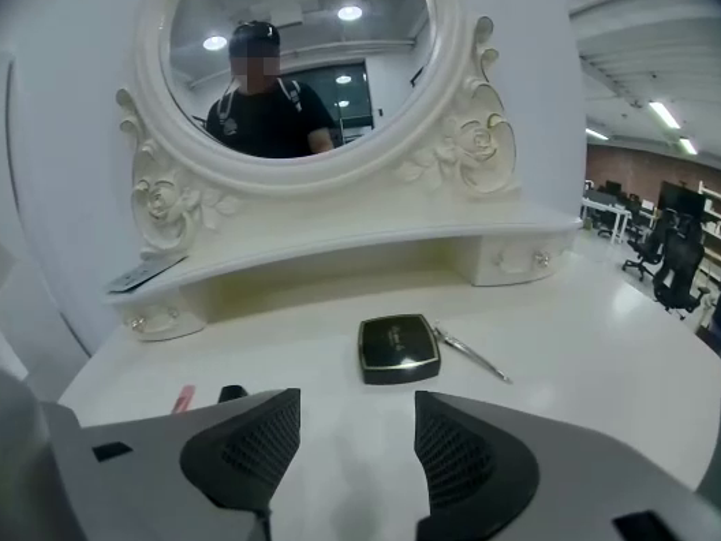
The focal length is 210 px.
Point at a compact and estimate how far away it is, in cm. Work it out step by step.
Position in the image: (399, 349)
Endpoints: (358, 355), (437, 344)
Apparent size = sqrt((437 - 358)^2 + (355 - 344)^2) = 80 px
Actual size: about 6.7 cm
Depth = focal length * actual size / apparent size = 210 * 6.7 / 80 = 17.6 cm
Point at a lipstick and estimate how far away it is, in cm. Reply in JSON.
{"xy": [232, 392], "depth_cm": 14.2}
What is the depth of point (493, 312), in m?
0.211
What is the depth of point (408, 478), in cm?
9.6
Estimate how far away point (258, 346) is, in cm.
21.8
